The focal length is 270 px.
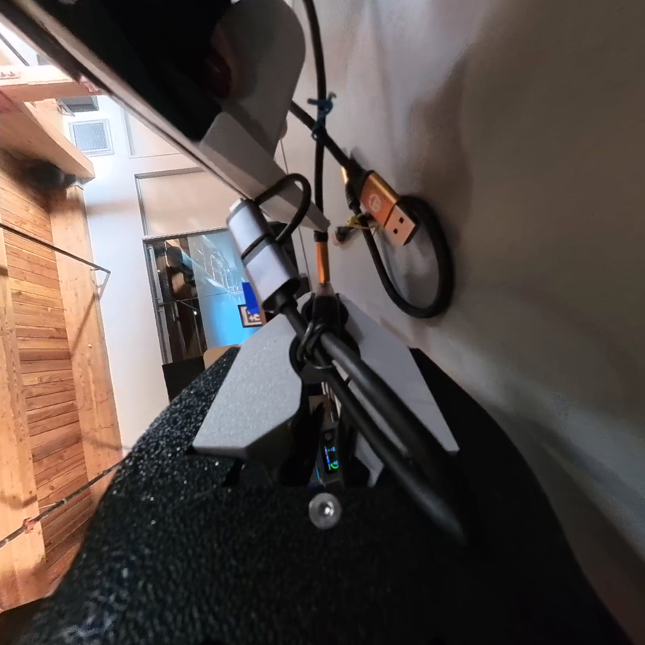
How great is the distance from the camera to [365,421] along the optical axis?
70 mm

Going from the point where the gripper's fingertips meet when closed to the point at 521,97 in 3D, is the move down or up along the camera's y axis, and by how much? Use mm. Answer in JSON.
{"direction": "up", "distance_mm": 37}

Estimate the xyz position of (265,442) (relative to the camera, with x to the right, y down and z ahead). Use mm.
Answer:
(-14, 29, 66)

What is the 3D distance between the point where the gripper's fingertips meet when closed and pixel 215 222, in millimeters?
4408

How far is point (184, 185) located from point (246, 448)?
15.958ft

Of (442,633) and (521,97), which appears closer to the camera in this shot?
(442,633)

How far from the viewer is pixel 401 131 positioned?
11.3cm

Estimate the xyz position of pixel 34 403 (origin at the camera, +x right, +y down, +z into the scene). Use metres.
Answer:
(-2.996, 0.847, 2.815)

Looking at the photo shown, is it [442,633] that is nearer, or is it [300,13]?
[442,633]

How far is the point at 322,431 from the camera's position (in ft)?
1.325

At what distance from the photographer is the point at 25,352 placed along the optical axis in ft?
9.309

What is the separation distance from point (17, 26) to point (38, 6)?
0.038 metres

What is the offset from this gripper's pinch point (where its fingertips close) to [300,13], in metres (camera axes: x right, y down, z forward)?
(-0.018, -0.234, 0.067)

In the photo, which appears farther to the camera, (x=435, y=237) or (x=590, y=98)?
(x=435, y=237)

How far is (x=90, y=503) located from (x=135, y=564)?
15.508 feet

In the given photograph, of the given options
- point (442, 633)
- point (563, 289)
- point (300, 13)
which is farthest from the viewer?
point (300, 13)

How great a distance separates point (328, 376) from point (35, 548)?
11.921 ft

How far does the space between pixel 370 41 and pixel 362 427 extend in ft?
0.542

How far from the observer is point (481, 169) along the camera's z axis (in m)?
0.078

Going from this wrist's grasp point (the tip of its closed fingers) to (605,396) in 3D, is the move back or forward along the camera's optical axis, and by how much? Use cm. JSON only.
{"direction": "back", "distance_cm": 9.4}

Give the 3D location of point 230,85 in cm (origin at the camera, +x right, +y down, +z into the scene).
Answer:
(-3.2, -8.2, 9.4)

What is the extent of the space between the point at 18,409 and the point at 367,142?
136.33 inches

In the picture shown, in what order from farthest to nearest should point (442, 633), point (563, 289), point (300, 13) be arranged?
1. point (300, 13)
2. point (563, 289)
3. point (442, 633)

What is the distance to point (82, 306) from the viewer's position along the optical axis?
11.452 ft

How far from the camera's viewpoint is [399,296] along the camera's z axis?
0.448ft

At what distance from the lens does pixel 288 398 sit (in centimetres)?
7.6

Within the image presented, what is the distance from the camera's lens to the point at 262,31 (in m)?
0.094
